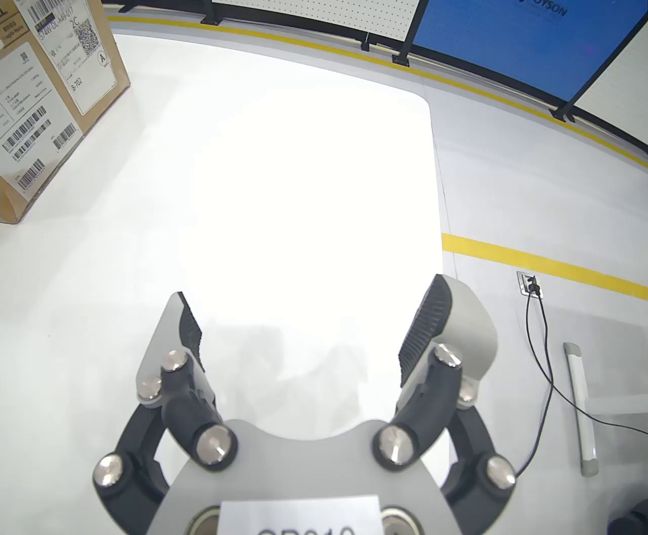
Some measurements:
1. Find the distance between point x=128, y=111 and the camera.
10.9 inches
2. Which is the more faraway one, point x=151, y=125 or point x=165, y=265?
point x=151, y=125
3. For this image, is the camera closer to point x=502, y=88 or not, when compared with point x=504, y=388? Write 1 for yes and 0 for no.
0
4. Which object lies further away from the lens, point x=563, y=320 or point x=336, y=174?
point x=563, y=320
